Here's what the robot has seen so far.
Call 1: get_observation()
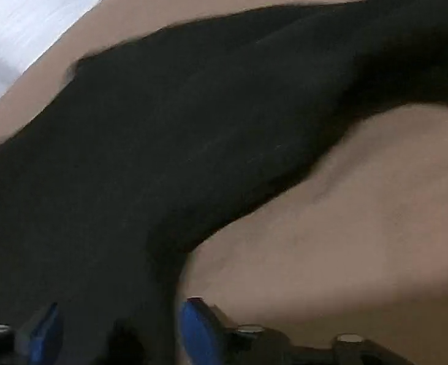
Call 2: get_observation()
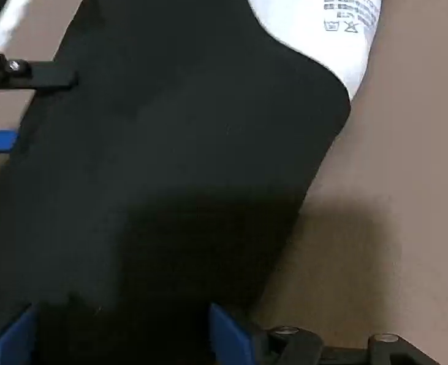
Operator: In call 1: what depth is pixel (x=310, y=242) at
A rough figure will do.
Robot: about 171 millimeters
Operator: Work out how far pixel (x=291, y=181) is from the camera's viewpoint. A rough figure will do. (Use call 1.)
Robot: about 189 millimeters
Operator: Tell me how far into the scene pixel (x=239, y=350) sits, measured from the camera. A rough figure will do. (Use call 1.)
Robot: about 99 millimeters
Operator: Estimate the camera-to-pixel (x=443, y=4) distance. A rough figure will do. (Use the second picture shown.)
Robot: about 191 millimeters
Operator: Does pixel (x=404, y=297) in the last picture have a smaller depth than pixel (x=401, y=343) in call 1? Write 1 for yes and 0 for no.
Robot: 0
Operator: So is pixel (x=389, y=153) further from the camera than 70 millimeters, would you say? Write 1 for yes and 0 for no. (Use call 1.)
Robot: 1
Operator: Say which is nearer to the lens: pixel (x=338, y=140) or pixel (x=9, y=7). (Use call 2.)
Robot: pixel (x=338, y=140)
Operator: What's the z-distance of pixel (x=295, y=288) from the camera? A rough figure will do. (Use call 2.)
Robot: about 174 millimeters
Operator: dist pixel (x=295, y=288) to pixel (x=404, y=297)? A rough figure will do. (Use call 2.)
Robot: about 44 millimeters
